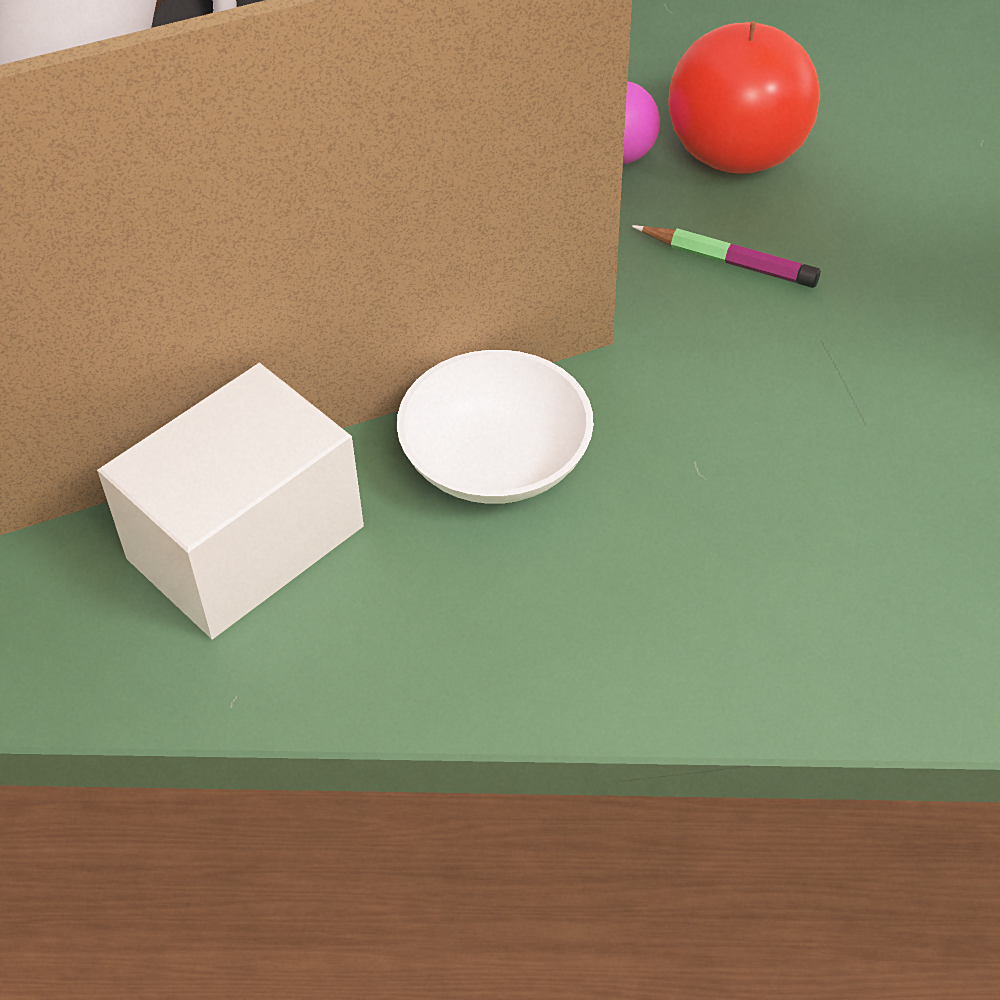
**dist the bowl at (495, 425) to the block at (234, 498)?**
About 15 centimeters, straight-line.

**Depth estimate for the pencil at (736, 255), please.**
78 centimeters, roughly.

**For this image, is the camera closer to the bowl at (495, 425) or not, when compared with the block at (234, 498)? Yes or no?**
no

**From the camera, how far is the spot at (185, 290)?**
That's 63 centimeters.

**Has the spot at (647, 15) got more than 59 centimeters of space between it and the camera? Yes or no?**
yes

